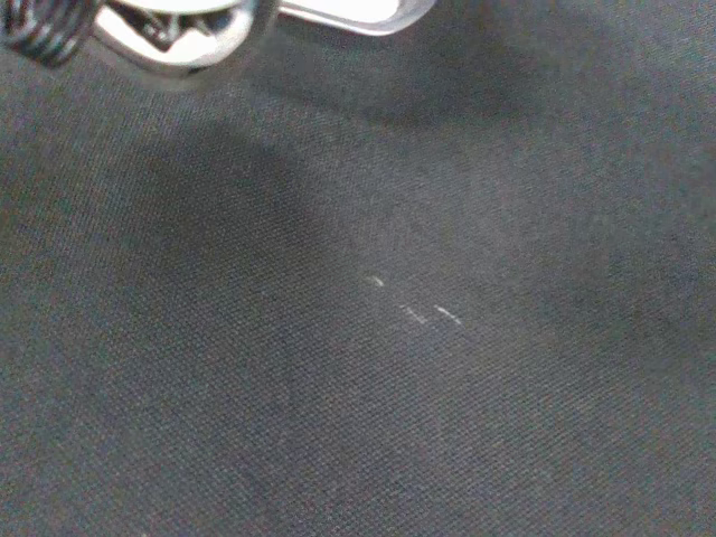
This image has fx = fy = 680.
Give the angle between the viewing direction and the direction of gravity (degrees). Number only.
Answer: 29
